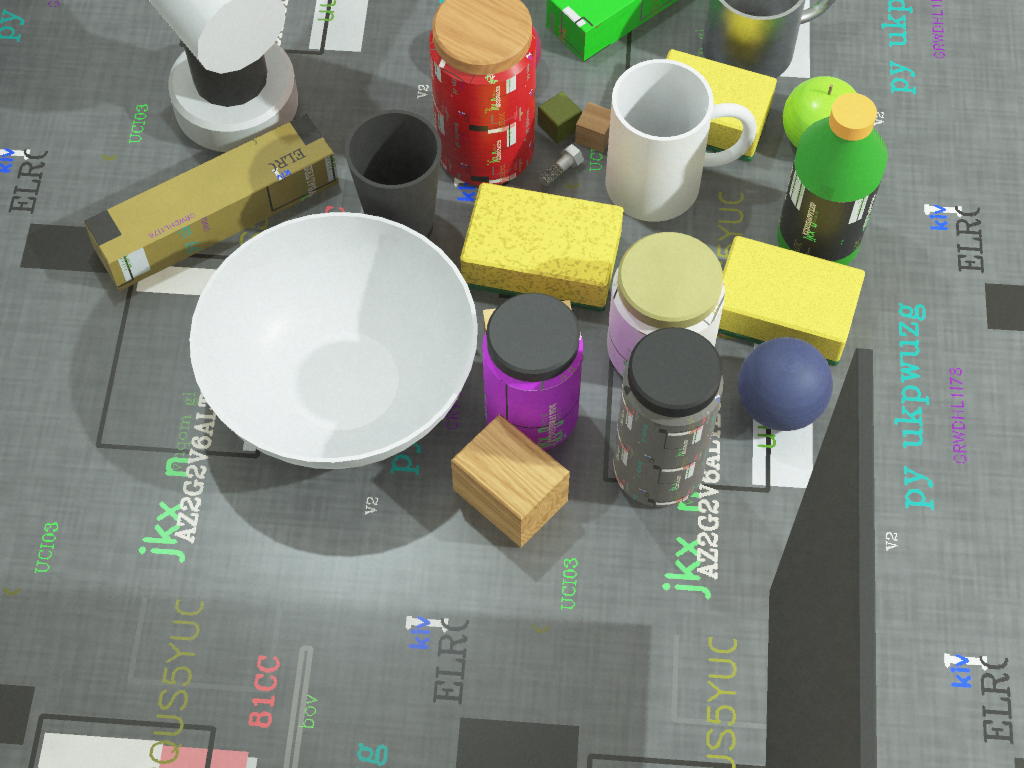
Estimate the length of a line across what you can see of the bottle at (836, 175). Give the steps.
Real size ≈ 6.1 cm
Edge pixels: (793, 163), (878, 187)
Size in pixels = sqrt((878 - 793)^2 + (187 - 163)^2) = 88 px
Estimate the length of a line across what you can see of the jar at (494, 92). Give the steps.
Real size ≈ 7.3 cm
Edge pixels: (432, 92), (534, 92)
Size in pixels = 534 - 432 = 102 px
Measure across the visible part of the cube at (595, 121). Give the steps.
Real size ≈ 3.2 cm
Edge pixels: (587, 146), (601, 107)
Size in pixels = sqrt((601 - 587)^2 + (146 - 107)^2) = 41 px
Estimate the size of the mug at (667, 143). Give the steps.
Real size ≈ 9.2 cm
Edge pixels: (613, 89), (700, 176)
Size in pixels = sqrt((700 - 613)^2 + (176 - 89)^2) = 123 px
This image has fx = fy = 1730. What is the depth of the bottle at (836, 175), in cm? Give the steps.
Depth = focal length * real size / size in pixels = 1730 * 6.1 / 88 = 119.9 cm
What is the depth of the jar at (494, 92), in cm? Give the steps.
Depth = focal length * real size / size in pixels = 1730 * 7.3 / 102 = 123.8 cm
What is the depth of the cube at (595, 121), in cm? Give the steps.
Depth = focal length * real size / size in pixels = 1730 * 3.2 / 41 = 135.0 cm
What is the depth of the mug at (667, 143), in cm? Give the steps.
Depth = focal length * real size / size in pixels = 1730 * 9.2 / 123 = 129.4 cm
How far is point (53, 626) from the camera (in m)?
1.156
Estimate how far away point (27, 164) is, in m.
1.332
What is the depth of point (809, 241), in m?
1.254
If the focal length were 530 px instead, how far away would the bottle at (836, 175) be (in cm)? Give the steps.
Depth = focal length * real size / size in pixels = 530 * 6.1 / 88 = 36.7 cm
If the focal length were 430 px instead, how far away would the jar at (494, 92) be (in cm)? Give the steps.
Depth = focal length * real size / size in pixels = 430 * 7.3 / 102 = 30.8 cm
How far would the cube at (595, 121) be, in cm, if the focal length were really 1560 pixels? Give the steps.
Depth = focal length * real size / size in pixels = 1560 * 3.2 / 41 = 121.8 cm
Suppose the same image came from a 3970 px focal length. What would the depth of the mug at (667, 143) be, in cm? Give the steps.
Depth = focal length * real size / size in pixels = 3970 * 9.2 / 123 = 296.9 cm
